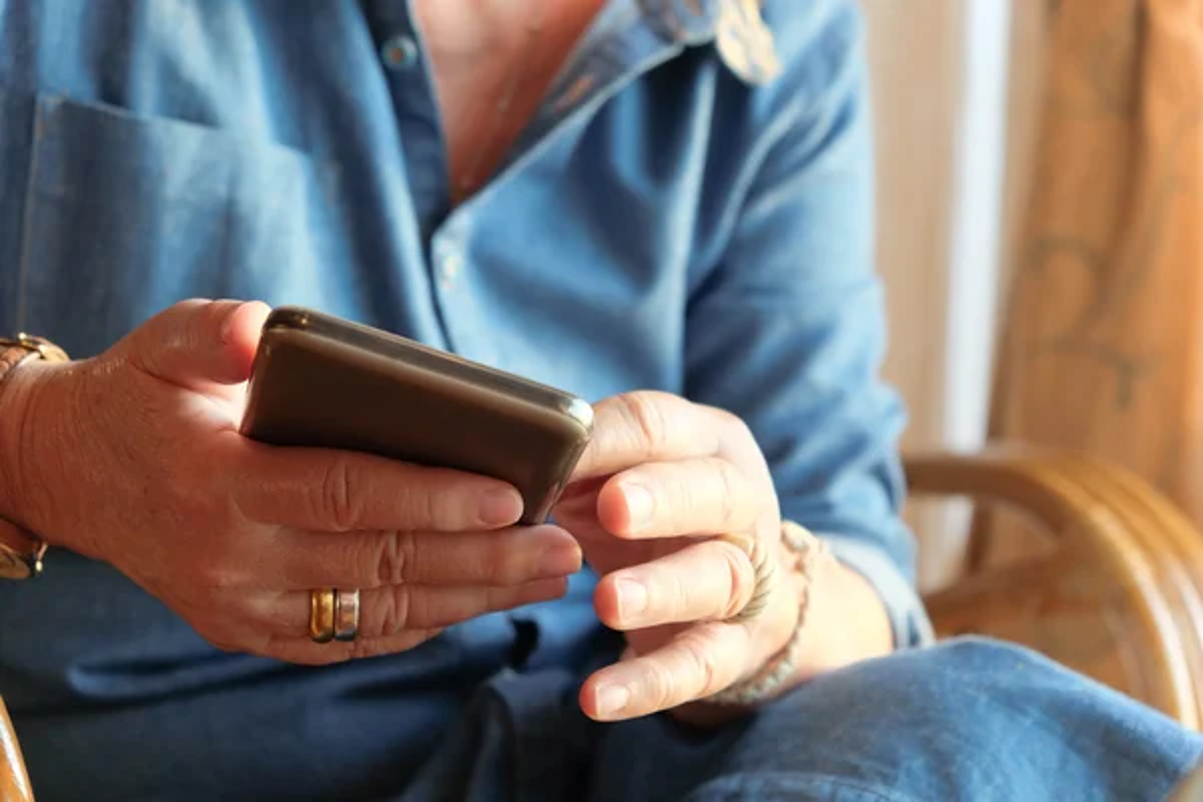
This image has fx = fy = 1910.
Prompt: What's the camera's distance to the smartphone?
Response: Depth: 0.440 metres.

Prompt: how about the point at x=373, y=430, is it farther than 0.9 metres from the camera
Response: No.

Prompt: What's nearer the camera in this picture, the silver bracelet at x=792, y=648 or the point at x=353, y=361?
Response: The point at x=353, y=361, it seems.

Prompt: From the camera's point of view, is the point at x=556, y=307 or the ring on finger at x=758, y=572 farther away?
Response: Probably the point at x=556, y=307.

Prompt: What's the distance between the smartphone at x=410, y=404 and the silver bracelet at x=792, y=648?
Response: 0.188 metres or so.

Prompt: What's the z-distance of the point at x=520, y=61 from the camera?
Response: 0.652 metres.

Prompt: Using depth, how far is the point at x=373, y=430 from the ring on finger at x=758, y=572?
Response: Around 0.131 metres, point to point.

